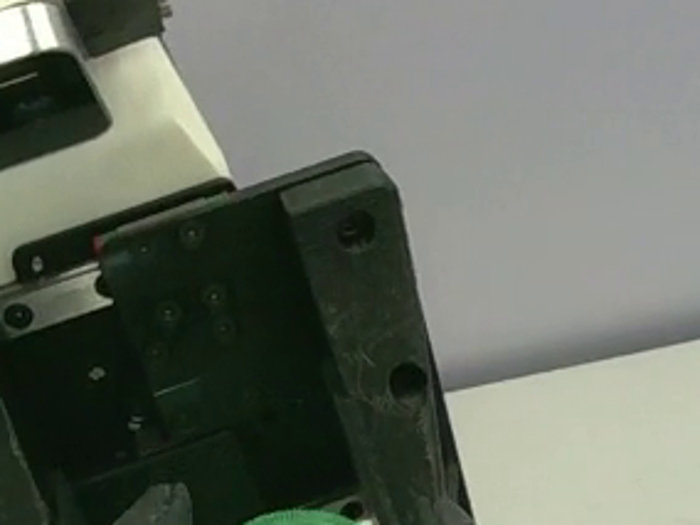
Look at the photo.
(1) Compute the depth of pixel (602,109) in camera coordinates.
Solution: Roughly 0.815 m.
(2) Need depth of pixel (573,117) from the camera.
Solution: Roughly 0.813 m.
(3) Is pixel (218,126) more than 0.5 m from where the picture was taken? (Y/N)
Solution: Y.
(4) So which is further, pixel (528,173) or pixel (329,454)?
Solution: Pixel (528,173).
(5) From where this photo was taken, how far away is pixel (92,356)?
Solution: Roughly 0.228 m.
(6) How far away does pixel (200,230) sit from the point where this was shot?
Solution: Roughly 0.216 m.
